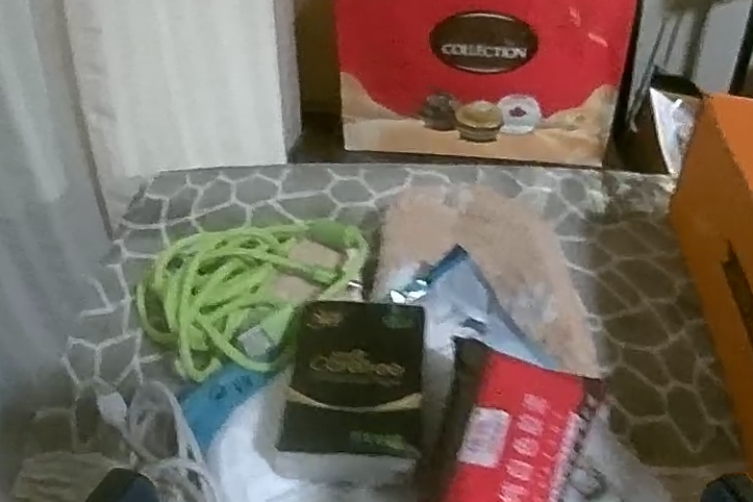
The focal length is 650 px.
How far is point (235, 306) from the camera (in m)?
0.304
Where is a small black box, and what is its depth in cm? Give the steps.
Location: (354, 385)
Opposite edges: (289, 387), (421, 396)
Span in the image = √((421 - 289)² + (396 - 387)²) = 132 px
Actual span ≈ 5.1 cm
Depth = focal length · actual span / span in the image = 650 · 5.1 / 132 = 25.1 cm
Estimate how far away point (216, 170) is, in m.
0.446
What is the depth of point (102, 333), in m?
0.336
